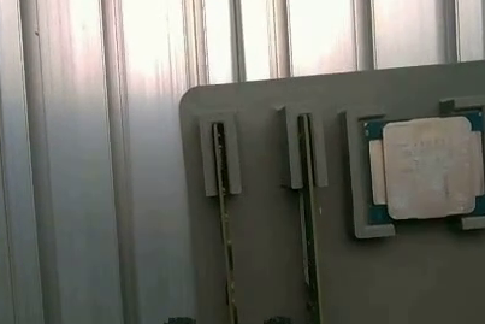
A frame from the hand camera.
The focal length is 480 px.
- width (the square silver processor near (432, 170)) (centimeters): 5
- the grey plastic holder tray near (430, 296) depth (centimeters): 22
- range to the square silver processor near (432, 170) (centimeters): 20
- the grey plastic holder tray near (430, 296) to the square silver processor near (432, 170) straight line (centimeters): 6
